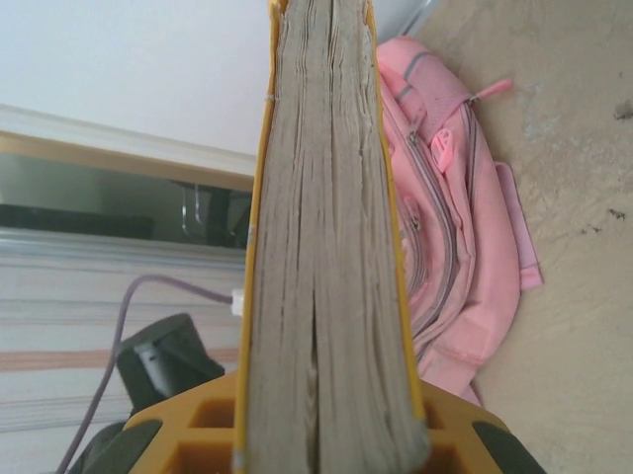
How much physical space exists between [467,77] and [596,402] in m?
0.317

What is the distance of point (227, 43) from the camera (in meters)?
0.555

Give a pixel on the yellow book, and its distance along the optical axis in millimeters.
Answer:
[321,248], 63 millimeters

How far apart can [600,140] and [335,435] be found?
32.9cm

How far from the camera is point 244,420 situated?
5.3 centimetres

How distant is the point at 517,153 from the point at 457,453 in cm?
34.7

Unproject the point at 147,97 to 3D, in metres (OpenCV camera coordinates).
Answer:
(-0.265, -0.220, 0.618)

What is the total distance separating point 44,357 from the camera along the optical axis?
0.732 m

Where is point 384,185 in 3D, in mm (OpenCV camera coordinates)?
(12, -9, 68)

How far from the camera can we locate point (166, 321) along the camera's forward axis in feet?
1.124

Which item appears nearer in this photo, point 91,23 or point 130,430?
point 130,430

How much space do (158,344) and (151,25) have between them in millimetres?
427

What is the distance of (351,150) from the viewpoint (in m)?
0.070

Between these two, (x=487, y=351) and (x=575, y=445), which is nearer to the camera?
(x=575, y=445)

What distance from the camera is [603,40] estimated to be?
292mm

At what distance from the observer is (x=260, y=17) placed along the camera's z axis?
526 mm

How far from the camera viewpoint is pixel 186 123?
68.5 cm

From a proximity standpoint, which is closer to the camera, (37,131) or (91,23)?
(91,23)
